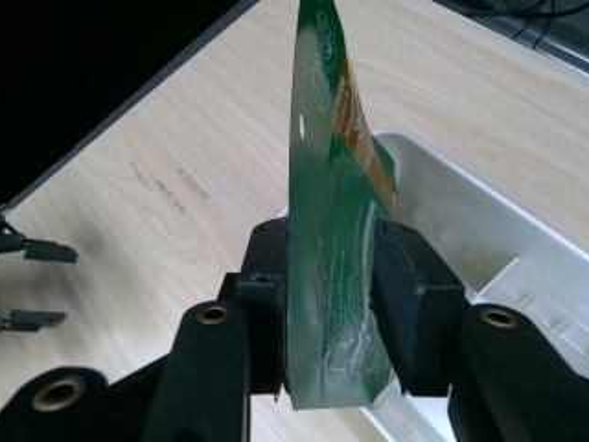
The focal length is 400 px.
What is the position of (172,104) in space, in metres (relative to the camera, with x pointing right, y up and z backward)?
(-0.135, 0.129, -0.441)

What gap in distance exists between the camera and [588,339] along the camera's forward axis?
0.846ft

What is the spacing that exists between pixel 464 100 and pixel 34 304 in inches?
17.76

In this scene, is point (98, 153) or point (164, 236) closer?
point (164, 236)

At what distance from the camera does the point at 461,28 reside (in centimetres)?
38.9

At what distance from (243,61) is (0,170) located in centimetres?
92.1

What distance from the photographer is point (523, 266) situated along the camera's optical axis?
260 mm

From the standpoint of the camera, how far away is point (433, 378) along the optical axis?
75 millimetres

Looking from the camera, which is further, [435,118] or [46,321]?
[435,118]

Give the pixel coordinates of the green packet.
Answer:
(335,229)

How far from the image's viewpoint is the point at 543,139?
12.97 inches

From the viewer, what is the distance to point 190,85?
0.45 metres

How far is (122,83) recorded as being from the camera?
1.13 metres

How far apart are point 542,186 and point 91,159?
0.44m

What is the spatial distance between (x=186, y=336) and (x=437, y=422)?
264mm

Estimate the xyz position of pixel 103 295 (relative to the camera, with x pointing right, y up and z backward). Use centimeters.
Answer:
(-17.8, -7.0, -37.2)

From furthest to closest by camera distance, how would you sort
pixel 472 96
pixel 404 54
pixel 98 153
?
pixel 98 153
pixel 404 54
pixel 472 96

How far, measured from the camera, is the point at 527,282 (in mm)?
274
